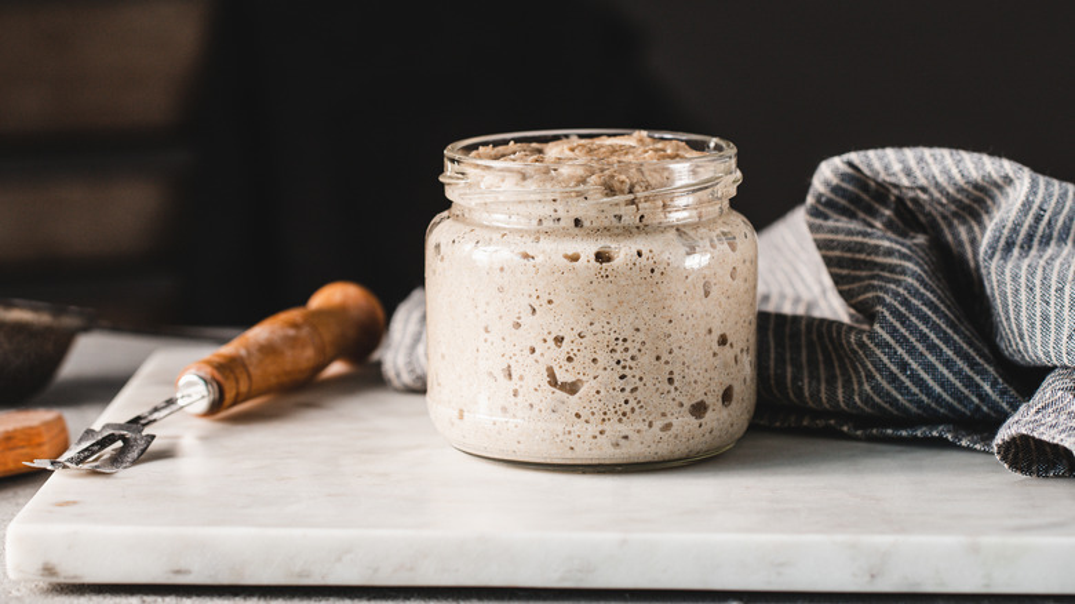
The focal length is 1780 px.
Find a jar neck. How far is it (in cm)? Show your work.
Pixel: (590, 186)
Opposite edges: (444, 186), (739, 181)
Apparent span = sqrt((739 - 444)^2 + (186 - 181)^2) = 295 px
Physical span: about 8.5 cm
Distance = focal length * physical span / apparent span = 1780 * 8.5 / 295 = 51.3 cm
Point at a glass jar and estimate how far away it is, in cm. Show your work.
Pixel: (591, 301)
Opposite edges: (534, 133), (647, 466)
Apparent span = sqrt((647 - 534)^2 + (466 - 133)^2) = 352 px
Physical span: about 10.1 cm
Distance = focal length * physical span / apparent span = 1780 * 10.1 / 352 = 51.1 cm
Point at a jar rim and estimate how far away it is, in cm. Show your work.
Pixel: (692, 139)
Opposite edges: (447, 148), (736, 151)
Apparent span = sqrt((736 - 447)^2 + (151 - 148)^2) = 289 px
Physical span: about 9.0 cm
Distance = focal length * physical span / apparent span = 1780 * 9.0 / 289 = 55.4 cm
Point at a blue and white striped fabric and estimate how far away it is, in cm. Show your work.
Pixel: (906, 308)
Opposite edges: (393, 319), (1071, 302)
Apparent span = sqrt((1071 - 393)^2 + (319 - 302)^2) = 678 px
Physical span: about 21.2 cm
Distance = focal length * physical span / apparent span = 1780 * 21.2 / 678 = 55.7 cm
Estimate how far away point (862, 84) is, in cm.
76.0
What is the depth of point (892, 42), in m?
0.755
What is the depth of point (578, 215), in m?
0.505
